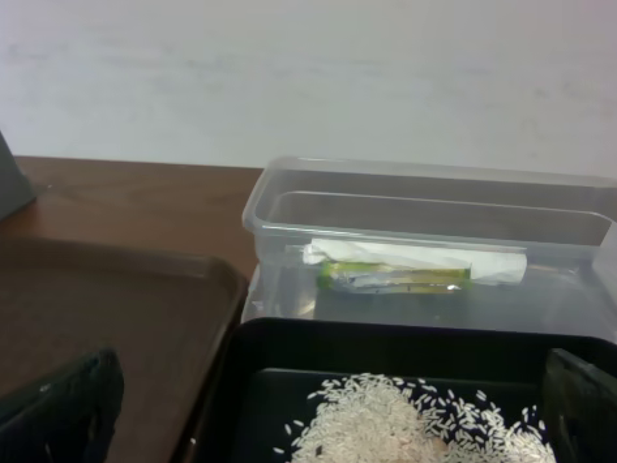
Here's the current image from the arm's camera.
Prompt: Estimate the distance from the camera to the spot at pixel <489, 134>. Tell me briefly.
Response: 0.580 m from the camera.

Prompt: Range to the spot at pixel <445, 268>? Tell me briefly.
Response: It's roughly 0.362 m from the lens.

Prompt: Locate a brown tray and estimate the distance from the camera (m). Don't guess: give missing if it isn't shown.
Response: <56, 325>, 0.336 m

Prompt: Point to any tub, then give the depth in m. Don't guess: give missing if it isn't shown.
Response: <472, 208>, 0.388 m

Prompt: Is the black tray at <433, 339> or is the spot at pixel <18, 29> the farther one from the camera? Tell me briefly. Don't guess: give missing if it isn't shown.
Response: I think the spot at pixel <18, 29>.

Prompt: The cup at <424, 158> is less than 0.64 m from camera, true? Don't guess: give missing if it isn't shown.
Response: missing

